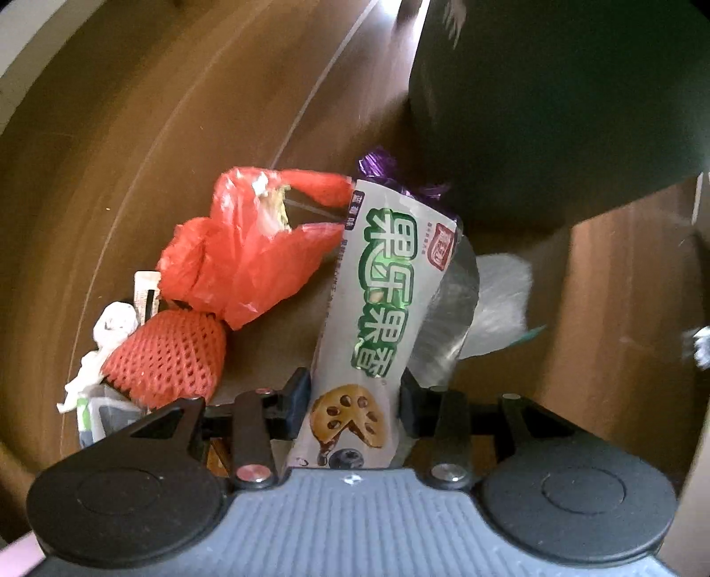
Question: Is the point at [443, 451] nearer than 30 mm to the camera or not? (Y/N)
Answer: N

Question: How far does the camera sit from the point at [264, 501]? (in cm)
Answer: 5.2 cm

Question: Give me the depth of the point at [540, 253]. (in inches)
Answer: 11.9 in

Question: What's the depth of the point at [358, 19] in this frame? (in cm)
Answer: 31.4 cm

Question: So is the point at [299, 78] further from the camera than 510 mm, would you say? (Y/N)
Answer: N

